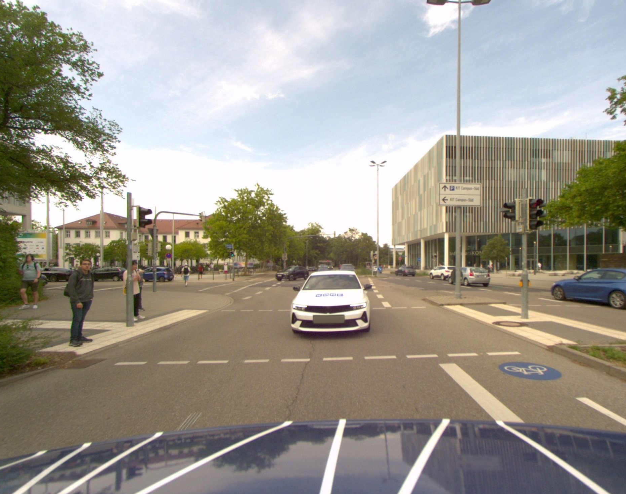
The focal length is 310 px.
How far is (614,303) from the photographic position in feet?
30.5

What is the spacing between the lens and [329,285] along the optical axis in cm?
961

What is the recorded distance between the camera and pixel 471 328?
7.26 metres

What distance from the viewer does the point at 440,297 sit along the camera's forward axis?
13.9m

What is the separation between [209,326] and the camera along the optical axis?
29.5 feet

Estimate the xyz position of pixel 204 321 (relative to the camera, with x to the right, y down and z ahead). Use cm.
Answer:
(-335, 236, 989)

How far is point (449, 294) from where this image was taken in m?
15.3

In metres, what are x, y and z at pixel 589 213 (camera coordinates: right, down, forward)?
(16.11, -1.96, 16.32)

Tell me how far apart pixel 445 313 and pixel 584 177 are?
2090 cm

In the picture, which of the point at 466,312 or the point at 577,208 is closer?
the point at 466,312

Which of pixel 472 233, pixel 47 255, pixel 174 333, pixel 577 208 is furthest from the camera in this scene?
pixel 472 233

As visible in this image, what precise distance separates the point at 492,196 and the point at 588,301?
57.9 m

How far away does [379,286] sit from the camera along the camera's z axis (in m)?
21.3

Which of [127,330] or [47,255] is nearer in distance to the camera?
[127,330]

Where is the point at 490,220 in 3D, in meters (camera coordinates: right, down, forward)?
(36.81, -5.48, 60.12)

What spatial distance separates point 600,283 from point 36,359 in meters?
15.3

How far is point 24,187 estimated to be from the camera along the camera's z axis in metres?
17.3

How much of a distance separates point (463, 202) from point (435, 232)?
5741 cm

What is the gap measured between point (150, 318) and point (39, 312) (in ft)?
13.5

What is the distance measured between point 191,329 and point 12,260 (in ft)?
32.0

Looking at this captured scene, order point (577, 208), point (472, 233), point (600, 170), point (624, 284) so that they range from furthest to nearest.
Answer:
point (472, 233), point (600, 170), point (577, 208), point (624, 284)

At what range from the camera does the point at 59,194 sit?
2274cm

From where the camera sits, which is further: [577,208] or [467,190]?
[577,208]
